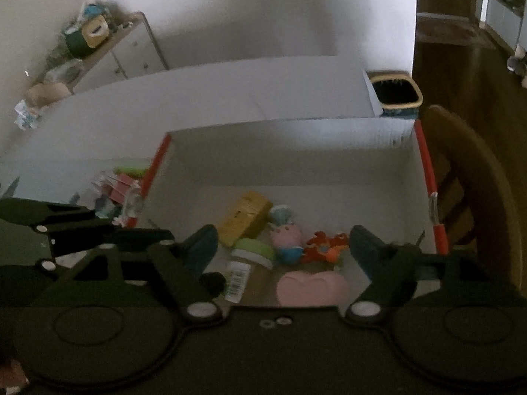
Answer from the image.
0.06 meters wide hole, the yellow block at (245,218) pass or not yes
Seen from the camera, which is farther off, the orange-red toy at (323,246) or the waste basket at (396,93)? That's the waste basket.
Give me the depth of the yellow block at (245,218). Estimated at 29.7 centimeters.
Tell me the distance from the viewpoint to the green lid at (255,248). Its depth is about 26.1 centimeters.
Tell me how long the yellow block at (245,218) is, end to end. About 7.0 centimeters, I think.
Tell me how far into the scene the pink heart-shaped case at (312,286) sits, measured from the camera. I'd say 23.0 centimeters.
